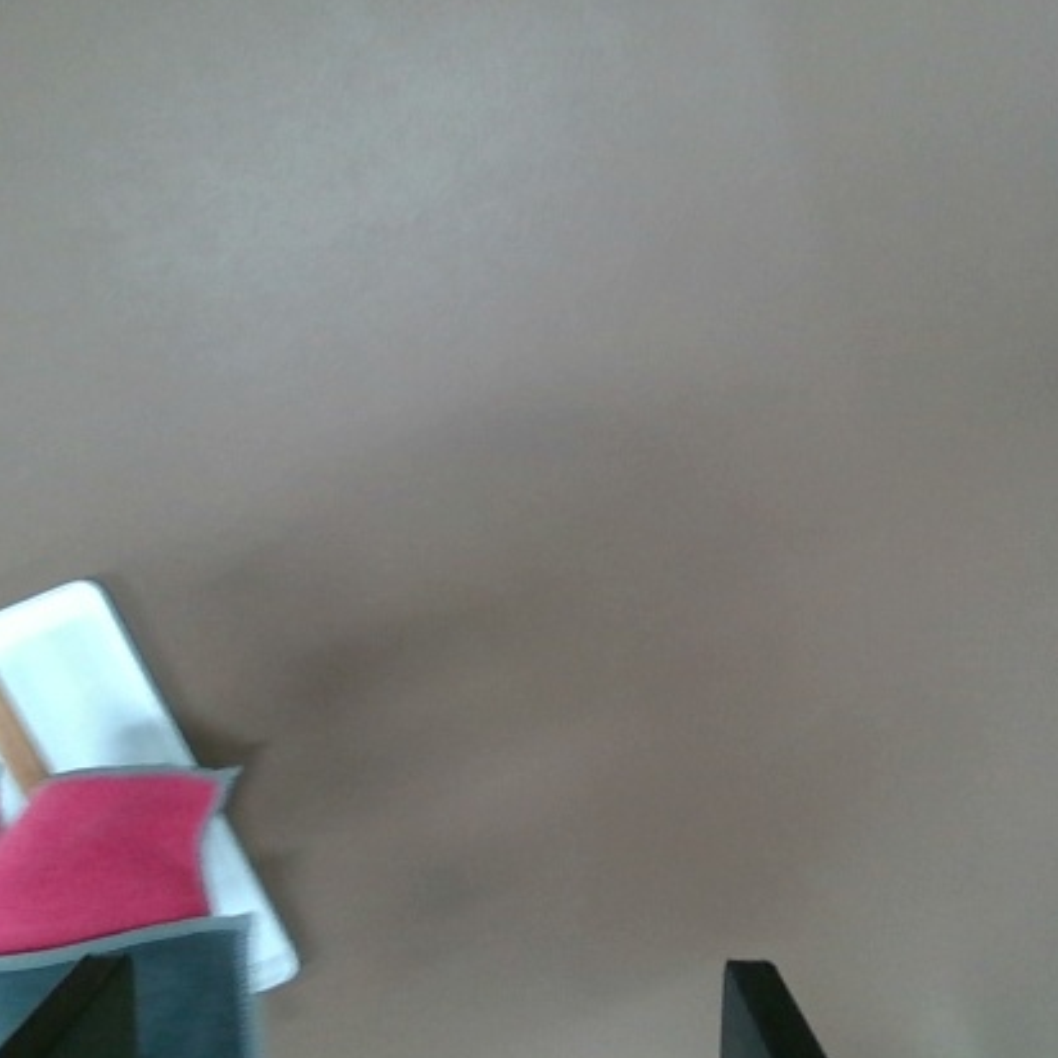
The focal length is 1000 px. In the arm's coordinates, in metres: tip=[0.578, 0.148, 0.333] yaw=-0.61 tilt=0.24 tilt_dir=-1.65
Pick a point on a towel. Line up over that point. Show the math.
Towel: at (78, 864)
Where the gripper would land: (389, 528)
Gap right in the image ≈ -0.124 m
Gap up in the image ≈ -0.090 m
Image right, in the arm's axes = (cos(yaw), sin(yaw)) = (cos(-0.61), sin(-0.61)) = (0.820, -0.573)
Image up, in the arm's axes = (-sin(yaw), cos(yaw)) = (0.573, 0.820)
Move = gap right * image right + gap up * image up = -0.124 * (0.820, -0.573) + (-0.090) * (0.573, 0.820) = (-0.153, -0.003) m
New position = tip + move = (0.578, 0.148) + (-0.153, -0.003) = (0.425, 0.145) m
Length of the move = sqrt((-0.153)^2 + (-0.003)^2) = 0.153 m
Lined up already (within 0.02 m)? 0.153 >= 0.02, so no
